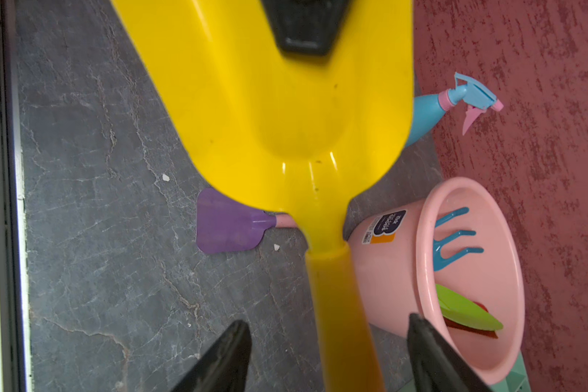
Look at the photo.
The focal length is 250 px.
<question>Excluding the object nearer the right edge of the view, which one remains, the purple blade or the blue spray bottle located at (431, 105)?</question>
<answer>The purple blade.</answer>
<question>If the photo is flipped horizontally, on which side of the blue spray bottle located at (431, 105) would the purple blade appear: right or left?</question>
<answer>Right.</answer>
